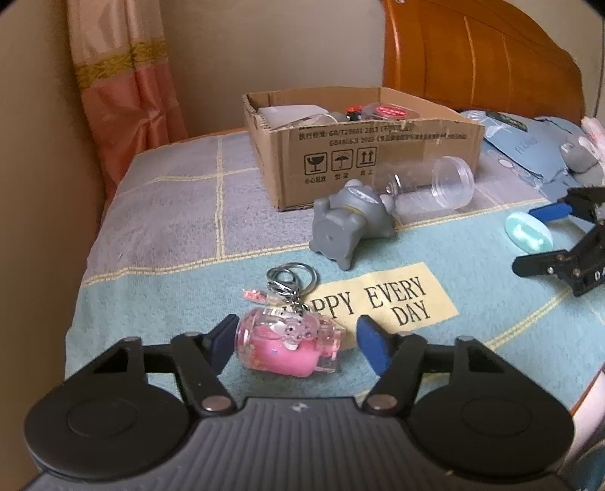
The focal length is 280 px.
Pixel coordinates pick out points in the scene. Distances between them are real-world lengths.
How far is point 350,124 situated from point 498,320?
0.188 m

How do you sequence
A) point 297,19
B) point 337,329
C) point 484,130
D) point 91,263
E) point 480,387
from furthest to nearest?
1. point 297,19
2. point 484,130
3. point 91,263
4. point 337,329
5. point 480,387

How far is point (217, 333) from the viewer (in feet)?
0.369

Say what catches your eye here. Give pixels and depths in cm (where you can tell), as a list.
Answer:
- wall (38, 227)
- pink keychain charm (287, 349): 12.5 cm
- open cardboard box (378, 151): 23.6 cm
- wooden headboard (473, 64): 73.1 cm
- teal cloth (151, 302): 17.7 cm
- curtain (124, 94): 45.1 cm

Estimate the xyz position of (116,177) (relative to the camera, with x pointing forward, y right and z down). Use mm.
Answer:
(575, -454, -190)

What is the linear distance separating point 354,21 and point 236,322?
1054mm

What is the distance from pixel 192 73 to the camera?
726mm

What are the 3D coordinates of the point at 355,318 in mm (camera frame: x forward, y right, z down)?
(170, 35, 40)

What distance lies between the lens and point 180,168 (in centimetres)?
32.9

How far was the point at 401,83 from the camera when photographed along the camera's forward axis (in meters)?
0.737

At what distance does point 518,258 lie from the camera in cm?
18.3

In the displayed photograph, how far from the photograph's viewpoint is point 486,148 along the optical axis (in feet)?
2.201

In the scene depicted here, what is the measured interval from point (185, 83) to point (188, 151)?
1.920ft

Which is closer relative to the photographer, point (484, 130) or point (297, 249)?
point (297, 249)

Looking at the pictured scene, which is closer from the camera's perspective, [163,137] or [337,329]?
[337,329]

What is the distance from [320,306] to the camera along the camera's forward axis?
0.578ft

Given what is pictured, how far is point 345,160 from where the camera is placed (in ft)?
0.763

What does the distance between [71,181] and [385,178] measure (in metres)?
0.596
